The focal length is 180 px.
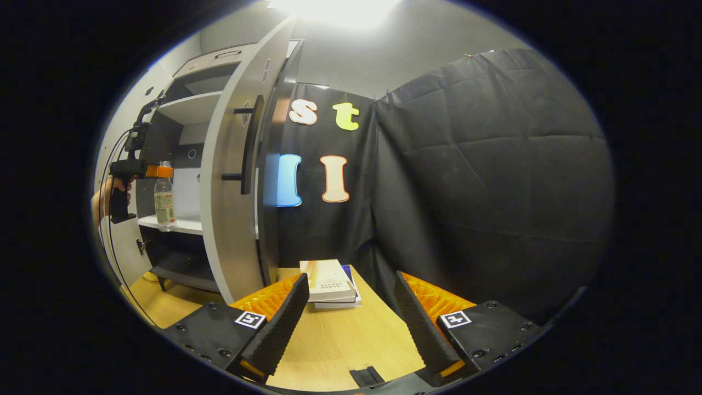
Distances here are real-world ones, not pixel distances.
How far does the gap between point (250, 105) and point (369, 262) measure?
3.840 ft

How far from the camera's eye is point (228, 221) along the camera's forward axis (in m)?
0.195

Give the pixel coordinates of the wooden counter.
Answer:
(340, 340)

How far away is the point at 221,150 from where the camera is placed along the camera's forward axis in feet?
0.508

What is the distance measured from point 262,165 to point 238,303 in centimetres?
36.6

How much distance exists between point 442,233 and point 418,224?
0.518 feet

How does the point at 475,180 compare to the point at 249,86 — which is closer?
the point at 249,86

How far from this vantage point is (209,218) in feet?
0.462

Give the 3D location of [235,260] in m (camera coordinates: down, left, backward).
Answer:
(0.100, 0.174, -0.208)

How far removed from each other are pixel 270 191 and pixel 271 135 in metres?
0.201

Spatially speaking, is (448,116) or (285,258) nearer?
(448,116)

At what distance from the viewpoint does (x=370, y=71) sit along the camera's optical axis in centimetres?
115.3

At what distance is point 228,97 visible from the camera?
0.426 ft

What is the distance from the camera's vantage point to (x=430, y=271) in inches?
29.04

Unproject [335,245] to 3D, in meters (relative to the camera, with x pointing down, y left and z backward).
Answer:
(0.308, 0.095, -1.045)

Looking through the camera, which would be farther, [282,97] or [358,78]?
[358,78]

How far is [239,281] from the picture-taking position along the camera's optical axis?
0.203 m

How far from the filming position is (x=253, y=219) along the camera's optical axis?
0.375 metres
